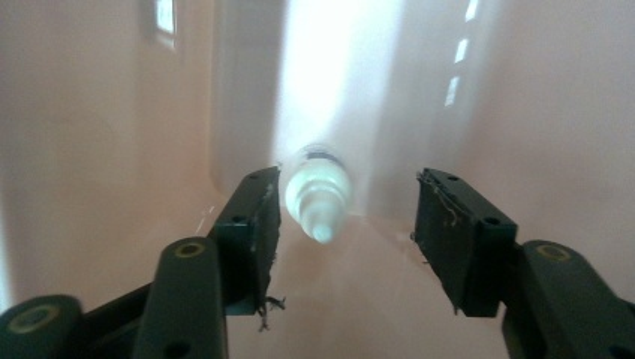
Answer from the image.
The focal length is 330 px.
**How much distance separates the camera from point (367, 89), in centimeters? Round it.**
That's 18 centimeters.

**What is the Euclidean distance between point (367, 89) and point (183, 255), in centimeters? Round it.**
Somewhere around 14 centimeters.

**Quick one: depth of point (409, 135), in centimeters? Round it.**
Maybe 19 centimeters.

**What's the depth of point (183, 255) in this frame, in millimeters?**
Depth: 68 millimeters.

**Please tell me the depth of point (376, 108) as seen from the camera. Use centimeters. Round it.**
It's about 18 centimeters away.

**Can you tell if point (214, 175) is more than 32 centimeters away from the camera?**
no

